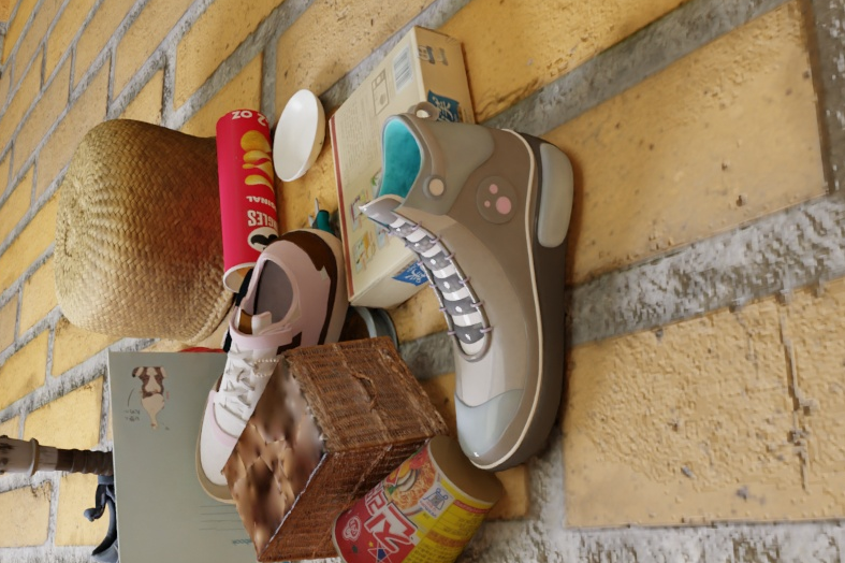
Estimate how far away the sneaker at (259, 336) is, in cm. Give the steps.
Edge pixels: (330, 232), (205, 485)
Physical size across the line of sight ≈ 26.8 cm
Size in the image = √((330 − 205)² + (485 − 232)²) = 282 px
Focal length ≈ 990 px
Distance = focal length × physical size ÷ size in the image = 990 × 26.8 ÷ 282 = 94.1 cm
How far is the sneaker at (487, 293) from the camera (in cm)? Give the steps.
Edge pixels: (497, 128), (478, 468)
Physical size across the line of sight ≈ 24.8 cm
Size in the image = √((497 − 478)² + (468 − 128)²) = 341 px
Distance = focal length × physical size ÷ size in the image = 990 × 24.8 ÷ 341 = 72.0 cm
